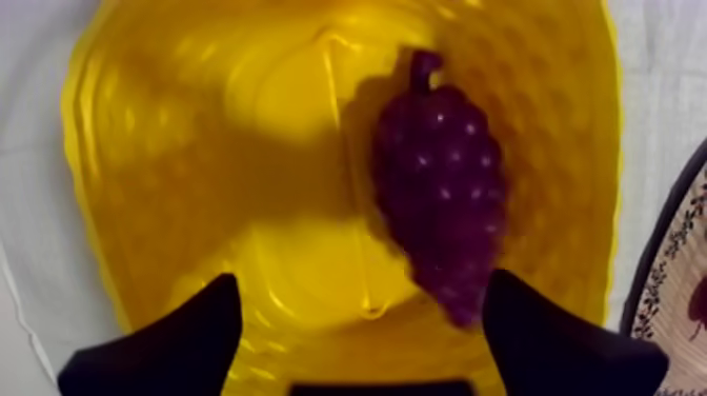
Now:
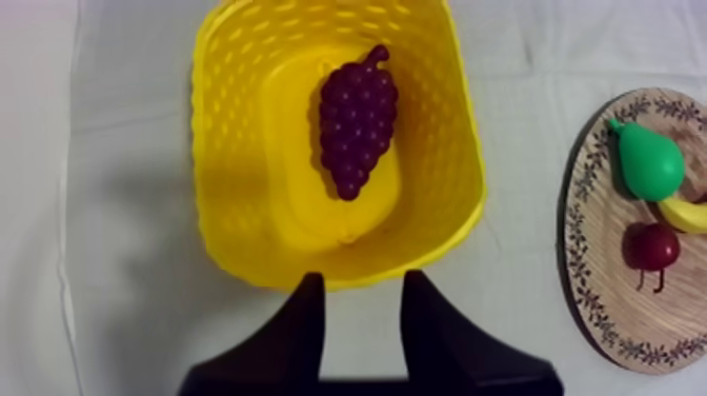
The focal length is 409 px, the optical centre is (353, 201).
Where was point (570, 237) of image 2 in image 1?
[645, 301]
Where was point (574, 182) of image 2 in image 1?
[669, 237]
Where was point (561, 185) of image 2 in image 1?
[651, 235]
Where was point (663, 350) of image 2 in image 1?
[694, 393]
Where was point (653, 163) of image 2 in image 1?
out of view
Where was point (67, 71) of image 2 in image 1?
out of view
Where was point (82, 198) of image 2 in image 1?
[18, 241]
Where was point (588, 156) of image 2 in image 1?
[692, 201]
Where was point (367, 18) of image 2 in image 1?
out of view
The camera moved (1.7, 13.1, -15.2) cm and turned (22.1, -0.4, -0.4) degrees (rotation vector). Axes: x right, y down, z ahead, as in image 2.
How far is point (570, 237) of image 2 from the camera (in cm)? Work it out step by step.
In image 1: (645, 301)
Lens distortion: too large to triangulate
Depth by eye ≈ 35.0 cm
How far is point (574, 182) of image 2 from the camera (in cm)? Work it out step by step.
In image 1: (669, 237)
Lens distortion: too large to triangulate
Depth by eye ≈ 35.4 cm
